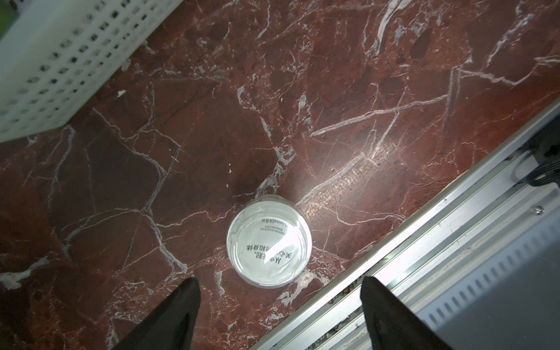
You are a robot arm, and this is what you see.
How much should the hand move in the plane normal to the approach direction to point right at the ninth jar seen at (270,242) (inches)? 0.3 inches to the left, 1.4 inches down
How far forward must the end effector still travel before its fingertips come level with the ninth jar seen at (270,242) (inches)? 2.4 inches
